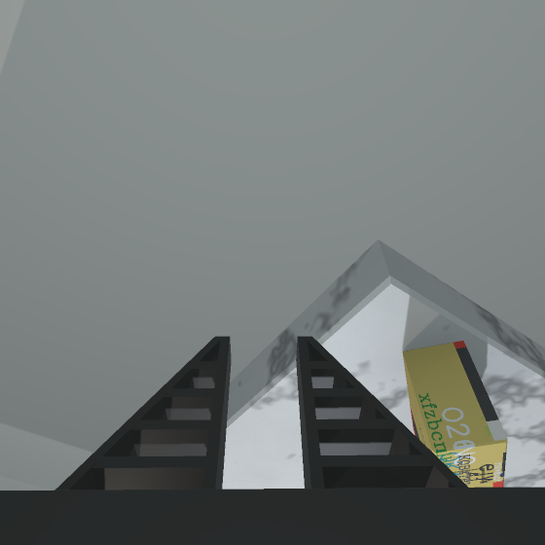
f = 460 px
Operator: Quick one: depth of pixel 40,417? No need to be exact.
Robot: About 173cm from the camera.
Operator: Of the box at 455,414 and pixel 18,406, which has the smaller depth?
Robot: The box at 455,414 is closer to the camera.
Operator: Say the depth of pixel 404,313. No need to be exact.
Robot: Around 20cm.
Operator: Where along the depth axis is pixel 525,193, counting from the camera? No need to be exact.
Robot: 115cm.
